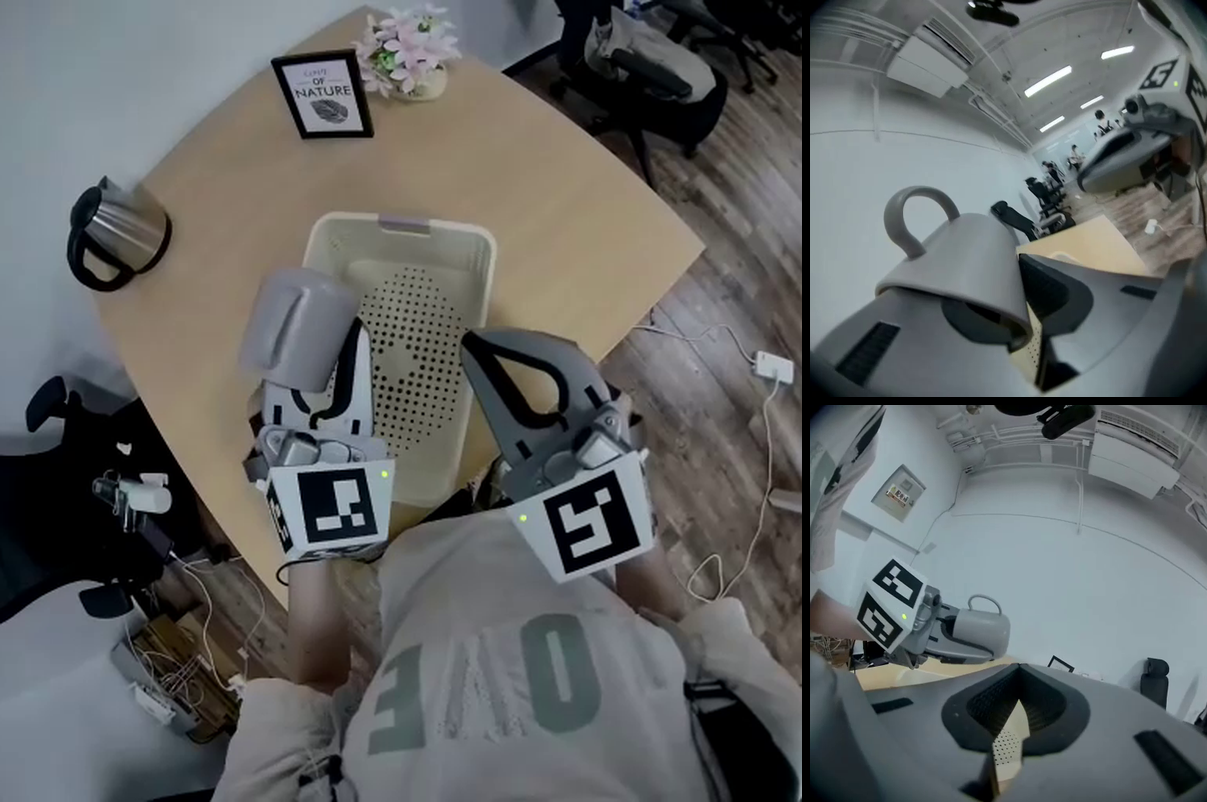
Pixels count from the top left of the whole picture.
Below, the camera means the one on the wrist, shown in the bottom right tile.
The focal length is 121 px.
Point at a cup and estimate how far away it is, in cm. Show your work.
Pixel: (982, 628)
Edge pixels: (959, 611), (1009, 635)
Size in pixels = sqrt((1009 - 959)^2 + (635 - 611)^2) = 55 px
Actual size ≈ 9.5 cm
Depth = focal length * actual size / size in pixels = 121 * 9.5 / 55 = 20.9 cm
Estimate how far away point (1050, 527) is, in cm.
108.7
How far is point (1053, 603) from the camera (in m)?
1.006
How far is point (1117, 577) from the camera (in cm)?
90.7
